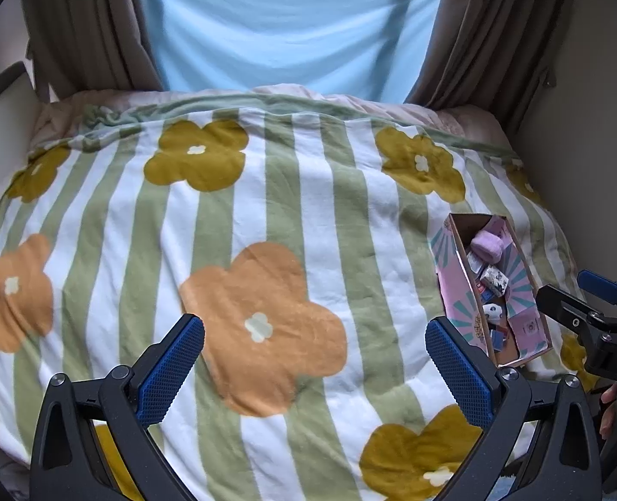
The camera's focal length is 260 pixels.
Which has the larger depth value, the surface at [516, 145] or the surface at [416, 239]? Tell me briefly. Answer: Farther: the surface at [516, 145]
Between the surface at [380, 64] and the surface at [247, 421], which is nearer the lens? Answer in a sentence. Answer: The surface at [247, 421] is nearer the lens.
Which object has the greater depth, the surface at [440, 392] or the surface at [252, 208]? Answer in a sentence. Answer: I'd go with the surface at [252, 208].
